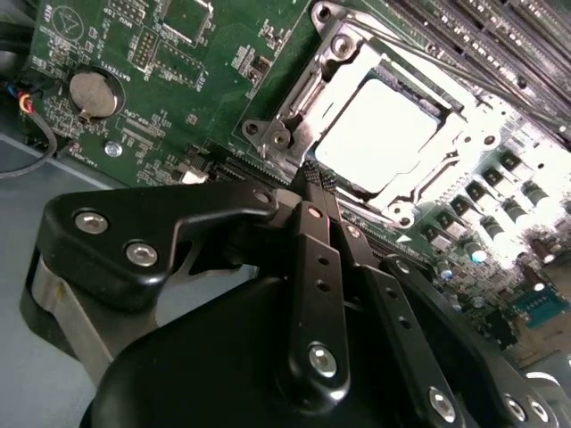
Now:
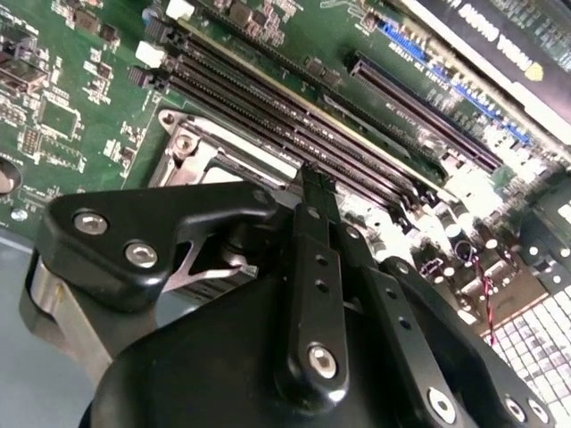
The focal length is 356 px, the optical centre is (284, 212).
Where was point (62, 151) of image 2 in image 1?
[180, 61]
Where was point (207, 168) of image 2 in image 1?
[362, 83]
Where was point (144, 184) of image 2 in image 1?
[270, 107]
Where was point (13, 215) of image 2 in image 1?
[107, 149]
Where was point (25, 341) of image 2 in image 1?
hidden
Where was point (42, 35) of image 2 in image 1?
out of view
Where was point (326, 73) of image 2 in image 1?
out of view
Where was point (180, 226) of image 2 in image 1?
on the gripper
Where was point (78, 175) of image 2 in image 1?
[194, 95]
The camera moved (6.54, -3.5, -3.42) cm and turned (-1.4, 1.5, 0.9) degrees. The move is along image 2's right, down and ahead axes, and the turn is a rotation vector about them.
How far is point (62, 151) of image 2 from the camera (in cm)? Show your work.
In image 1: (180, 61)
Lens distortion: small
Without the rotation = (180, 61) rotated by (1.4, -1.5, -0.9) degrees = (166, 51)
Parallax in x = 166 − 62 = 104 px
Pixels from centre = 166 − 284 = -118 px
Depth = (focal length × move right − pixels from centre × move ahead) ÷ parallax = (356 × 6.54 − (-118) × (-3.42)) ÷ 104 = (2328.24 − 403.56) ÷ 104 = 1924.68 ÷ 104 = 18.5 cm
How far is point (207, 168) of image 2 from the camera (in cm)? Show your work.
In image 1: (362, 83)
Lens distortion: small
Without the rotation = (362, 83) rotated by (1.4, -1.5, -0.9) degrees = (351, 73)
Parallax in x = 351 − 207 = 144 px
Pixels from centre = 351 − 284 = 67 px
Depth = (focal length × move right − pixels from centre × move ahead) ÷ parallax = (356 × 6.54 − 67 × (-3.42)) ÷ 144 = (2328.24 − (-229.14)) ÷ 144 = 2557.38 ÷ 144 = 17.8 cm
